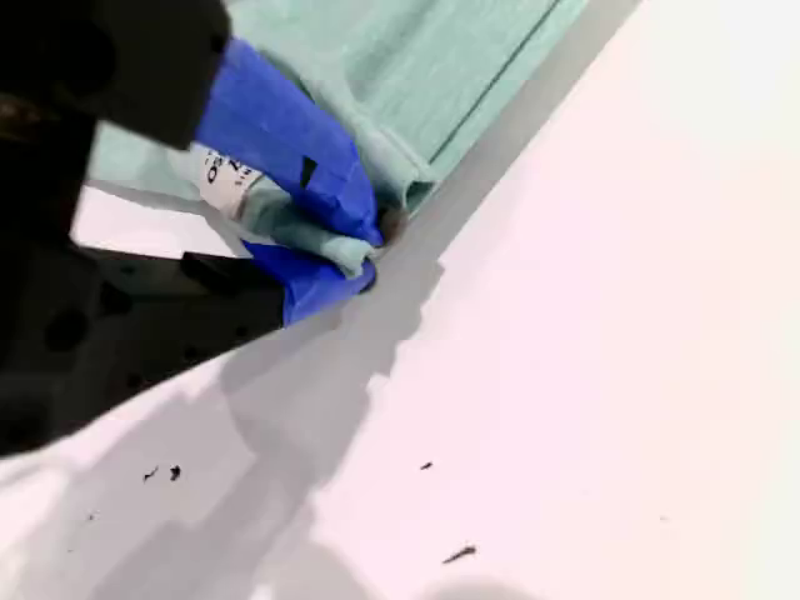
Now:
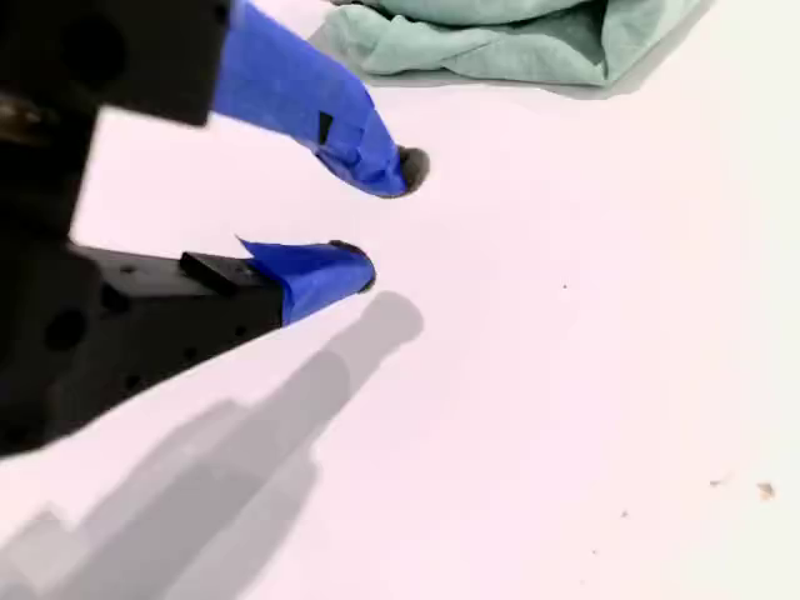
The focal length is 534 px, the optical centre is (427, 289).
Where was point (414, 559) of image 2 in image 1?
out of view
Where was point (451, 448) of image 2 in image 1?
out of view
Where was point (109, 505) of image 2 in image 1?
out of view
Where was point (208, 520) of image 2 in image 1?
out of view
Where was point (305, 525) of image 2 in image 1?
out of view
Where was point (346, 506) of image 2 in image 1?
out of view
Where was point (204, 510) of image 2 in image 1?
out of view
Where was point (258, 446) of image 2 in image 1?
out of view
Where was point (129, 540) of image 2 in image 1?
out of view
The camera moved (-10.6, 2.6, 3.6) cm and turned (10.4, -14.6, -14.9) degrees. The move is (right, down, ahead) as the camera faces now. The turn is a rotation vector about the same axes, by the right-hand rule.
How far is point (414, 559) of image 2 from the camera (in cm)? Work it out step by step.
Same point in image 1: out of view, so can't triangulate
Depth: about 11.4 cm
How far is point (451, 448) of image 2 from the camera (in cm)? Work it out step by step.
Same point in image 1: out of view, so can't triangulate
Depth: about 12.8 cm
